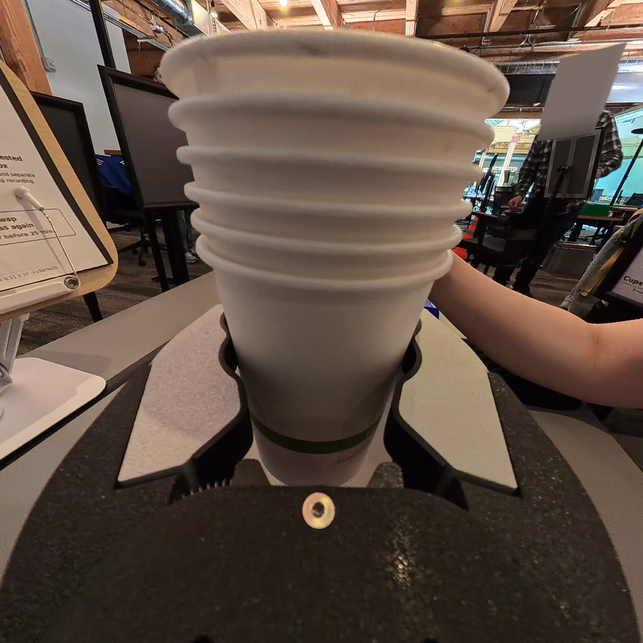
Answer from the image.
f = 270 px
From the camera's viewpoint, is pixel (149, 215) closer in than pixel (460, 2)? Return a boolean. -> true
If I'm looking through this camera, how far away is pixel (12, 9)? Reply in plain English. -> Depth: 1.75 metres.
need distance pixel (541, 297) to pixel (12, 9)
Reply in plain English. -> Best guess: 4.73 metres.
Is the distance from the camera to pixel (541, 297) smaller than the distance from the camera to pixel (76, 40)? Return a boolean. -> true
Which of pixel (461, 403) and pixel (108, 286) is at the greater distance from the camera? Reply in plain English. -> Pixel (108, 286) is farther.
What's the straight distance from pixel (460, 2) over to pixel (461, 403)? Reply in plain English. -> Around 6.80 metres.
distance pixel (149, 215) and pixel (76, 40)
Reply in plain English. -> Straight line: 4.29 metres.
